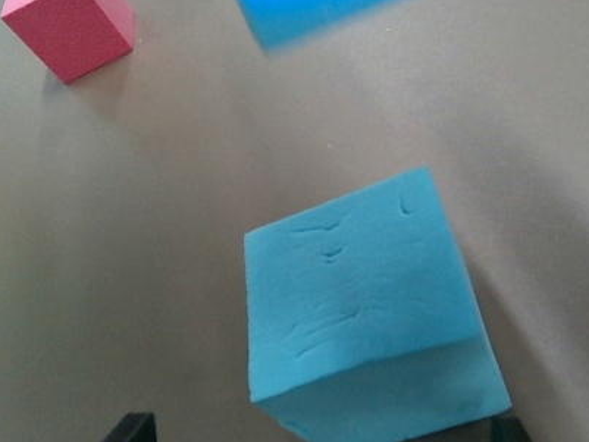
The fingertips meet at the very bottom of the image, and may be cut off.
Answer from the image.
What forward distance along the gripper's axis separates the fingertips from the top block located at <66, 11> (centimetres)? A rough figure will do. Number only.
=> 25
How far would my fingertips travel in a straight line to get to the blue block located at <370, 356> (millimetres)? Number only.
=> 32
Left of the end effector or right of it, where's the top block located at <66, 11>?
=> left
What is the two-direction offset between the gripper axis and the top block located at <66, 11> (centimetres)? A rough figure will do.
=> 19 left and 18 up
